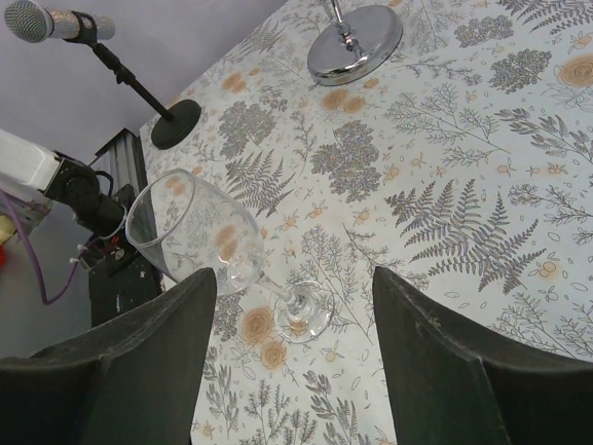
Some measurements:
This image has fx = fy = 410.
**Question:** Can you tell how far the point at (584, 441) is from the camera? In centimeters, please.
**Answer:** 4.5

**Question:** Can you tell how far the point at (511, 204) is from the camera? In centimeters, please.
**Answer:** 35.3

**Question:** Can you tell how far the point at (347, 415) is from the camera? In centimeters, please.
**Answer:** 33.2

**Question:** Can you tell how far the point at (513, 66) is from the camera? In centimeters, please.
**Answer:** 43.1

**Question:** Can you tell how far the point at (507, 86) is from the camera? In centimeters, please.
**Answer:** 42.1

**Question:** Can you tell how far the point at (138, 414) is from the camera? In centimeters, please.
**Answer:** 7.8

